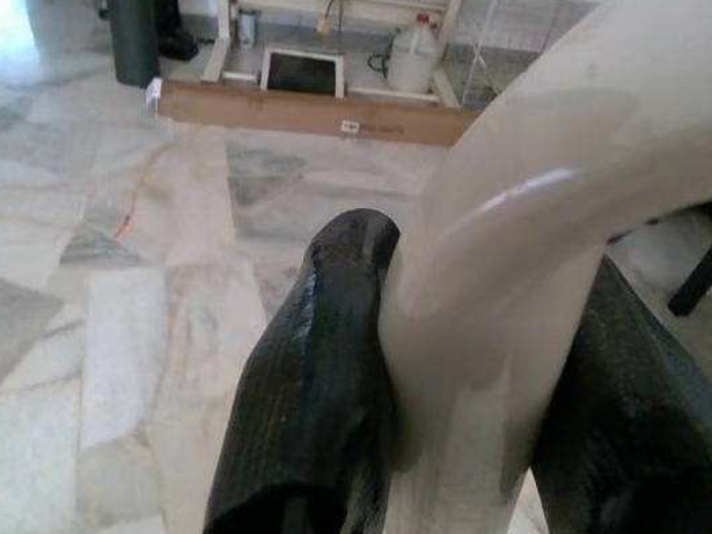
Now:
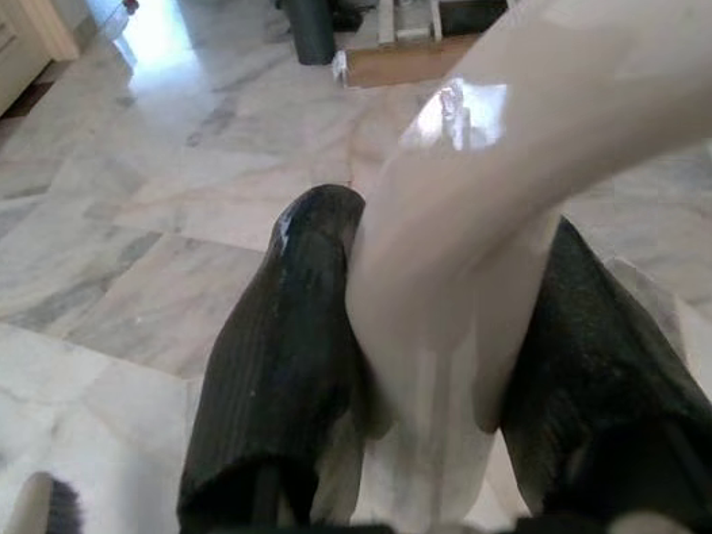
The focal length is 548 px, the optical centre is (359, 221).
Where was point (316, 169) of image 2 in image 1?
[95, 196]
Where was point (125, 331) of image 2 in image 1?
out of view
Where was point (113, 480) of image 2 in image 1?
out of view
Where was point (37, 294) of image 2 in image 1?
out of view
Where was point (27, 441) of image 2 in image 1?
out of view
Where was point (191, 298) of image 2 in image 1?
out of view
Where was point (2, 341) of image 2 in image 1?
out of view
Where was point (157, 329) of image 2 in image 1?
out of view
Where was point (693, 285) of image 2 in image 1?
hidden
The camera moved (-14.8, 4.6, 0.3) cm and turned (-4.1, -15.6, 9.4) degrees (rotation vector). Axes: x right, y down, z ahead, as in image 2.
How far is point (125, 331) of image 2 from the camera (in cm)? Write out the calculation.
Match in image 1: out of view, so can't triangulate
Depth ≈ 104.1 cm
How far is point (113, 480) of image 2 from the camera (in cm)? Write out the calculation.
Match in image 1: out of view, so can't triangulate
Depth ≈ 83.6 cm
